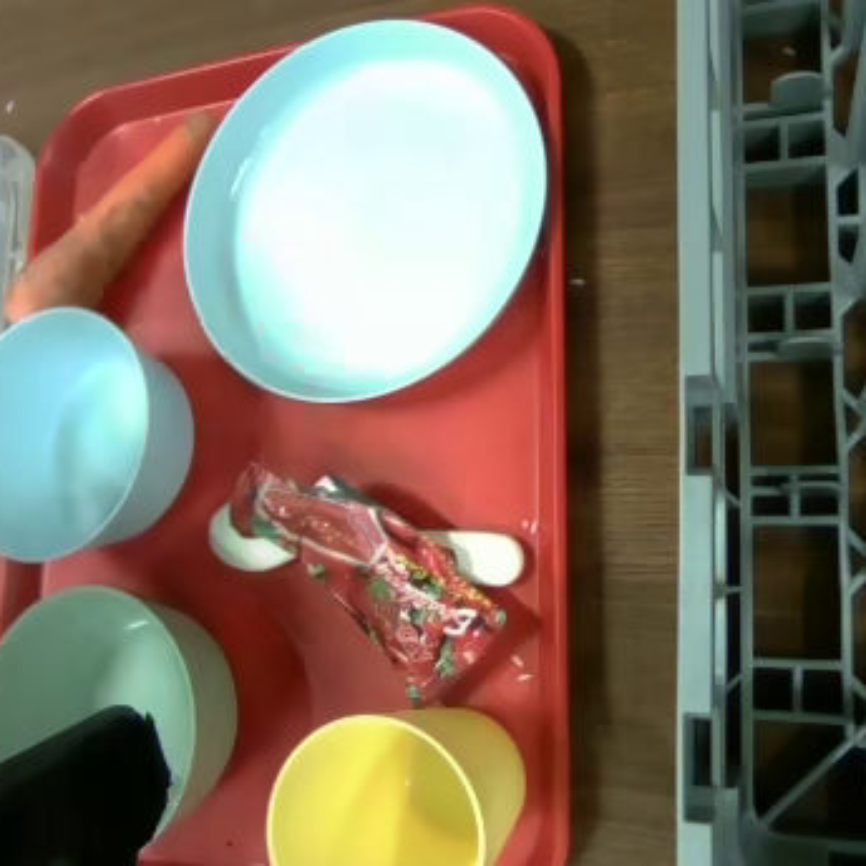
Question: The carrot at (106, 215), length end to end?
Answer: 12.1cm

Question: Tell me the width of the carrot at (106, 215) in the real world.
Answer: 2.9cm

